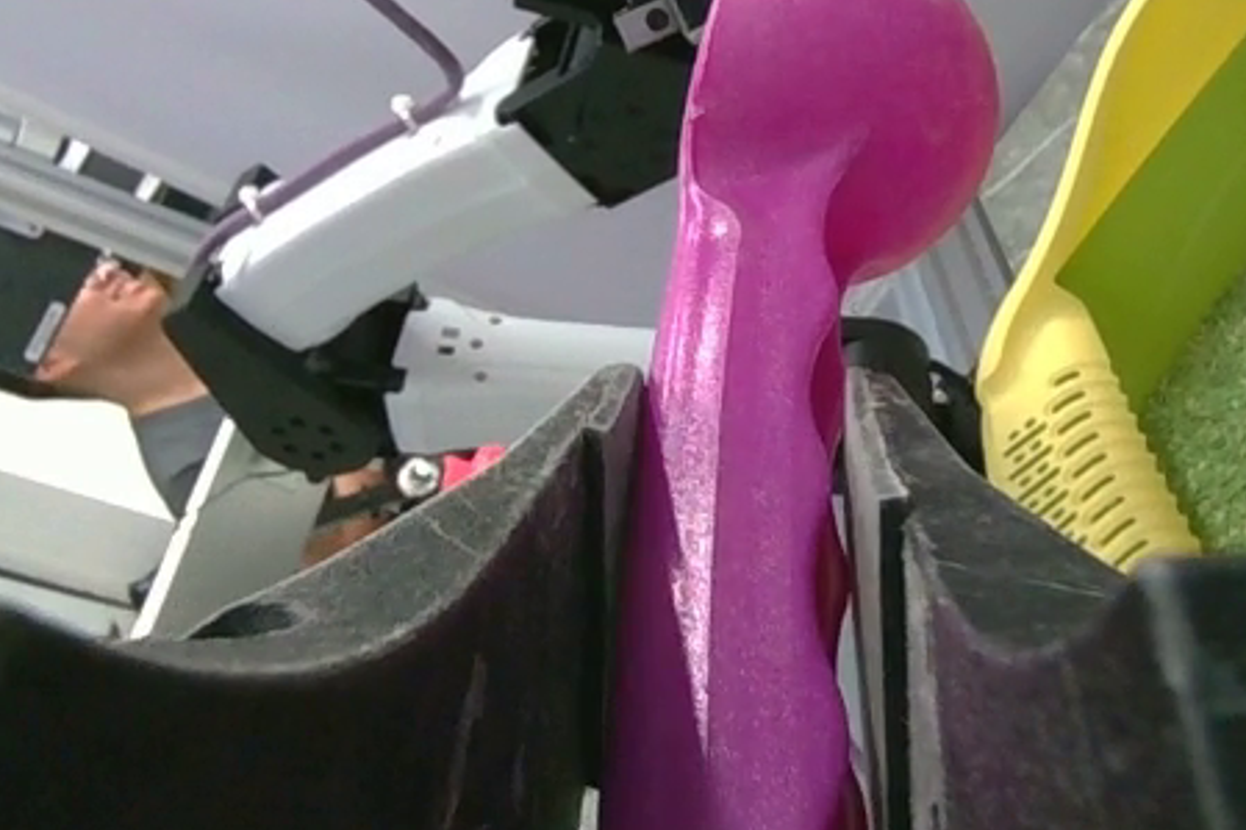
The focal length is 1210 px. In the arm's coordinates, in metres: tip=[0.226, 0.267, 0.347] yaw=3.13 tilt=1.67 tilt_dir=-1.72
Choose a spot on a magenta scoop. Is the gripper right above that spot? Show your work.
Magenta scoop: at (842, 123)
Spot straight below the gripper: (747, 392)
Gap right in the image ≈ 0.017 m
Gap up in the image ≈ 0.042 m
Image right, in the arm's axes = (cos(yaw), sin(yaw)) = (cos(3.13), sin(3.13)) = (-1.000, 0.012)
Image up, in the arm's axes = (-sin(yaw), cos(yaw)) = (-0.012, -1.000)
Move = gap right × image right + gap up × image up = 0.017 × (-1.000, 0.012) + 0.042 × (-0.012, -1.000) = (-0.018, -0.042) m
Target = tip + move = (0.226, 0.267) + (-0.018, -0.042) = (0.208, 0.225) m
Distance to move = √((-0.018)² + (-0.042)²) = 0.046 m
Lined up (within 0.02 m)? 0.046 ≥ 0.02, so no
